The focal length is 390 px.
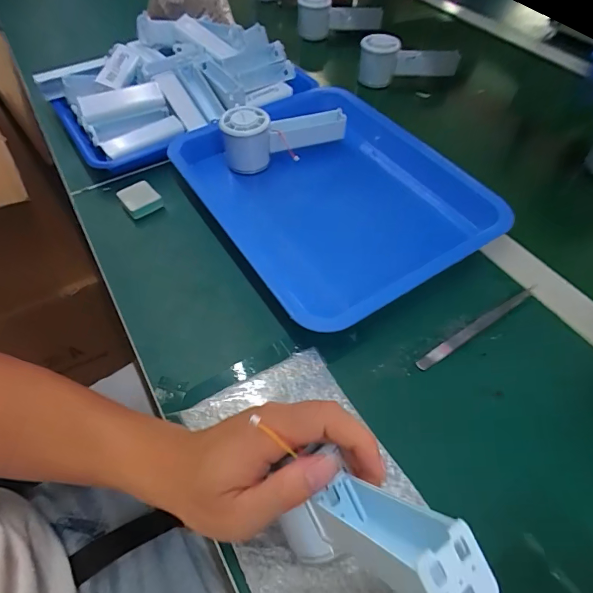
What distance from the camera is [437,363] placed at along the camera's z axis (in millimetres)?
334

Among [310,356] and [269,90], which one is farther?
[269,90]

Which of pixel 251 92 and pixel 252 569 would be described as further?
pixel 251 92

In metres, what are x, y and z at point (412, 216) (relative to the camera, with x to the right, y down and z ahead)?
(0.150, -0.104, 0.505)

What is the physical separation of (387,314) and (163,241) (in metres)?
0.259

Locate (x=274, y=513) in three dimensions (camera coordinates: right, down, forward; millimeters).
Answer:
(-12, 115, 206)

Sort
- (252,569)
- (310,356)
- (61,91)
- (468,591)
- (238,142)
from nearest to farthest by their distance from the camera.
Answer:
(468,591) → (252,569) → (310,356) → (238,142) → (61,91)

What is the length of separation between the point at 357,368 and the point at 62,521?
30.4 centimetres

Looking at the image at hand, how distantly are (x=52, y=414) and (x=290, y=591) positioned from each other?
0.198 meters

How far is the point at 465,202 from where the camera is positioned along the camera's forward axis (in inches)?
18.02

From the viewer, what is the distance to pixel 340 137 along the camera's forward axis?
0.487 meters

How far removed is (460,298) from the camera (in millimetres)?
362

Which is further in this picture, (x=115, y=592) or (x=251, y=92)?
(x=251, y=92)

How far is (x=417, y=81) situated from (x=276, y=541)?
678 mm

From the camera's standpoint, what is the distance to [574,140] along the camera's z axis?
898 millimetres

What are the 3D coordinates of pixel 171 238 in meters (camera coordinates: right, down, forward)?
(-0.139, -0.065, 0.433)

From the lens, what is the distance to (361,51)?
60.9 centimetres

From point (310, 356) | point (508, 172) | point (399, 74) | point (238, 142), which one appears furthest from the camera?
point (508, 172)

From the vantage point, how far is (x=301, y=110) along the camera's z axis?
47.1 cm

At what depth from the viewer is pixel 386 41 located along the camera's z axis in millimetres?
596

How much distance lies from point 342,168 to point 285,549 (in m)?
0.419

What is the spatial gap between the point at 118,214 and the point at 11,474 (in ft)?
0.925

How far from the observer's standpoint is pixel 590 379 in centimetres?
33.5
